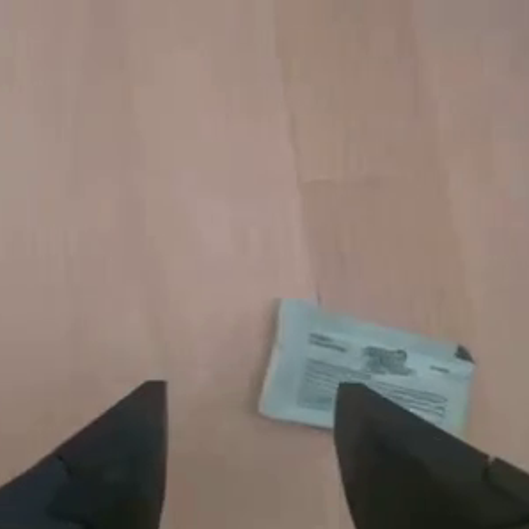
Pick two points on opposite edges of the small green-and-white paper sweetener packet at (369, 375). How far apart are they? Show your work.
Actual size ≈ 6.0 cm
Edges: (273, 356), (468, 395)
Apparent size = √((468 - 273)² + (395 - 356)²) = 199 px
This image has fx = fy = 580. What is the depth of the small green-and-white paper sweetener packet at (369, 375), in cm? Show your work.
Distance = focal length · actual size / apparent size = 580 · 6.0 / 199 = 17.5 cm
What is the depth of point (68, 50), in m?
0.176
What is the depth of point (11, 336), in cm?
15.9
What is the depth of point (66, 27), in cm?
17.7
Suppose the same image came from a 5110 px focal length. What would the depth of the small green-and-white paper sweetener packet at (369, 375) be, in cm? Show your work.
Distance = focal length · actual size / apparent size = 5110 · 6.0 / 199 = 154.1 cm
